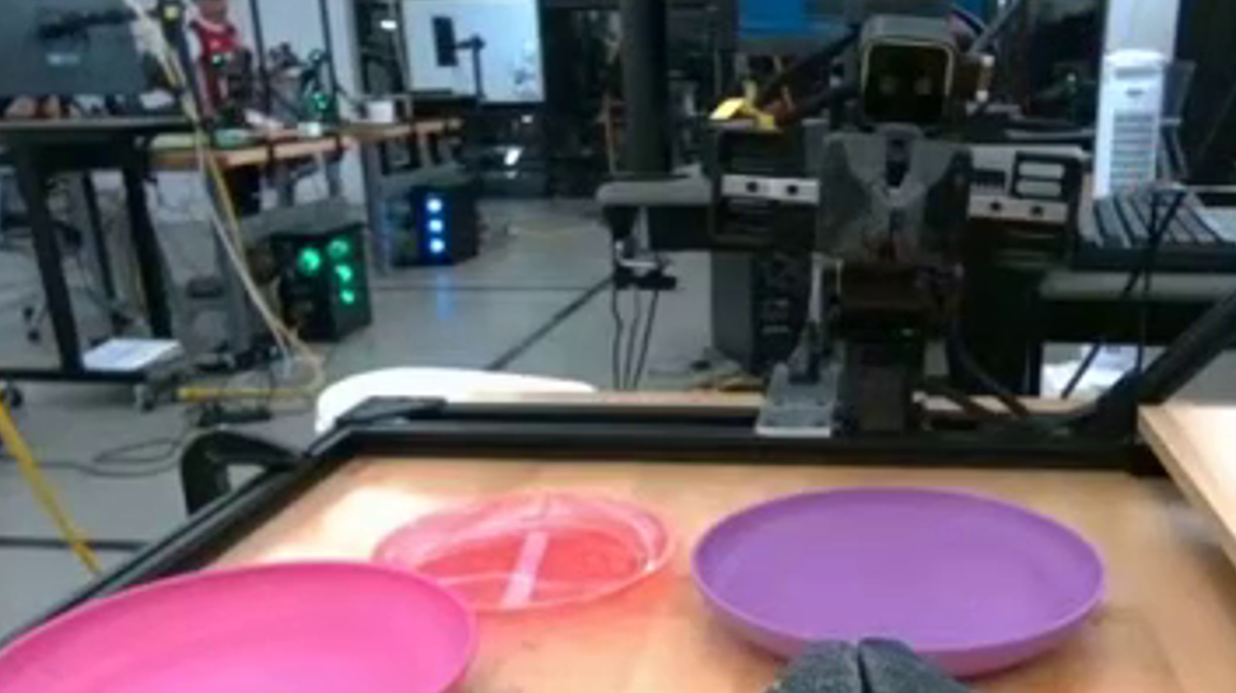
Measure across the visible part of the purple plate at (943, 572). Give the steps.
Actual size: about 19.5 cm
Opposite edges: (694, 555), (1102, 598)
Size in the image = sqrt((1102 - 694)^2 + (598 - 555)^2) = 410 px
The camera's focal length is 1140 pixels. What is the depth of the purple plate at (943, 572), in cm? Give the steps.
Depth = focal length * actual size / size in the image = 1140 * 19.5 / 410 = 54.2 cm
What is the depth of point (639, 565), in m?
0.596
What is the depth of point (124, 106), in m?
4.138
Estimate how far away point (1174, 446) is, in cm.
64.2
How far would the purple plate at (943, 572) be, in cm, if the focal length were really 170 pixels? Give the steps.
Depth = focal length * actual size / size in the image = 170 * 19.5 / 410 = 8.1 cm
